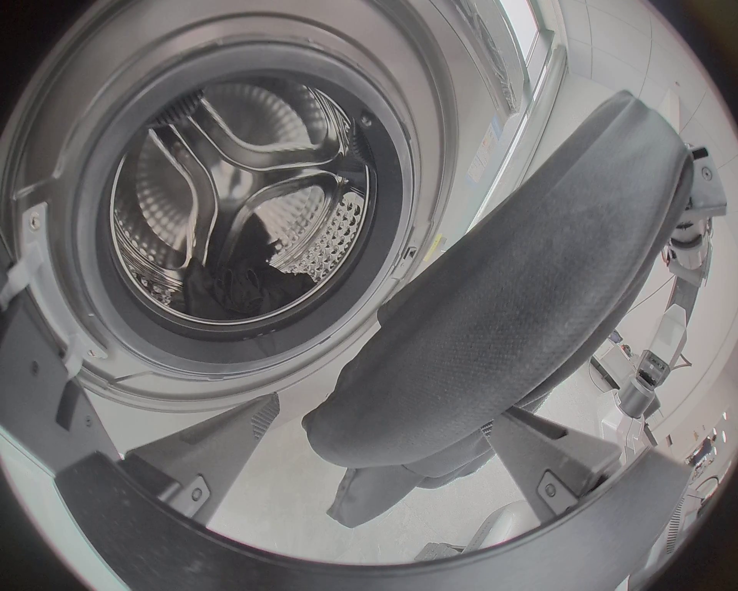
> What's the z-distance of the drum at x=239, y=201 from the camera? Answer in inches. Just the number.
12.7
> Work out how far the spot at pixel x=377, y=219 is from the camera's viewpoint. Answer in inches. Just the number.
10.1
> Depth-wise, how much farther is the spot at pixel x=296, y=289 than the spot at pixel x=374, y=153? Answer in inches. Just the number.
7.7
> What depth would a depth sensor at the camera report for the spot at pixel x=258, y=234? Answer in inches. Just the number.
16.0
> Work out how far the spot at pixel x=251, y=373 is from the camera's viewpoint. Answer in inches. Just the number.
8.8
